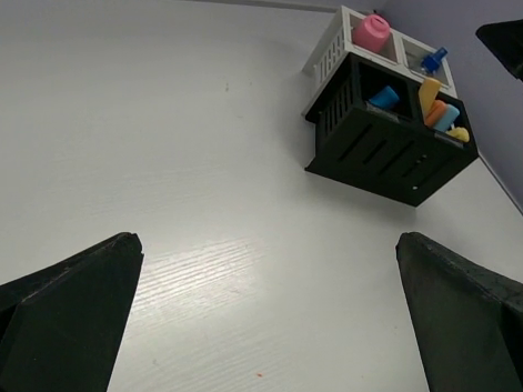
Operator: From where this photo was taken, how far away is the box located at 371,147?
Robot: It's roughly 53.9cm from the lens.
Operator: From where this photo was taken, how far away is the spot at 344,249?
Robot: It's roughly 54.0cm from the lens.
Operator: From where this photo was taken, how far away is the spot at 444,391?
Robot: It's roughly 10.8cm from the lens.
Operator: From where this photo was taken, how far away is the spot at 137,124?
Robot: It's roughly 51.6cm from the lens.
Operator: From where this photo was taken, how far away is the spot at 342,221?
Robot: It's roughly 56.3cm from the lens.
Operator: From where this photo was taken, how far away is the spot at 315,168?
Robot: It's roughly 58.2cm from the lens.
